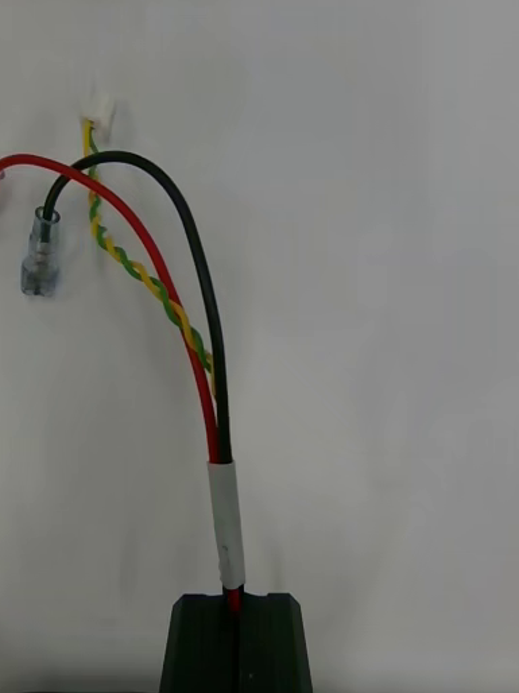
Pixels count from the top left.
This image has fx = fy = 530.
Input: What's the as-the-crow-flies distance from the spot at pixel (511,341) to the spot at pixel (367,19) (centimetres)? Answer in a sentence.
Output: The segment joining the spot at pixel (511,341) and the spot at pixel (367,19) has a length of 7.9 cm.
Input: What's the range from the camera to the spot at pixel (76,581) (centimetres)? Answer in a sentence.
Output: The distance from the camera to the spot at pixel (76,581) is 15.7 cm.
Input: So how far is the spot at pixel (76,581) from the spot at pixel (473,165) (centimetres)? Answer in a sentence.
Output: The estimated distance from the spot at pixel (473,165) to the spot at pixel (76,581) is 15.5 cm.
